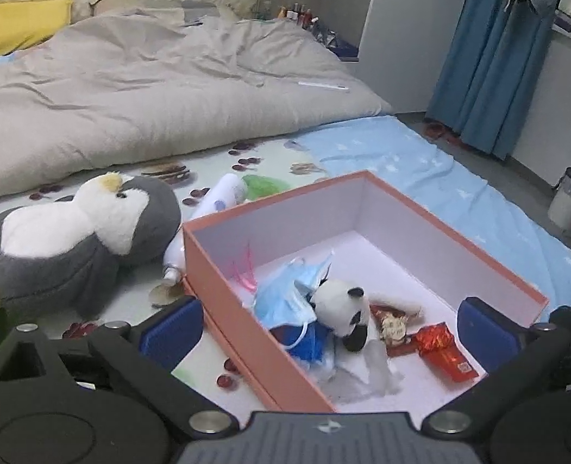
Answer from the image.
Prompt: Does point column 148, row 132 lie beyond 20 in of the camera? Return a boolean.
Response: True

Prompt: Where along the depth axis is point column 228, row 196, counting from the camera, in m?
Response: 0.640 m.

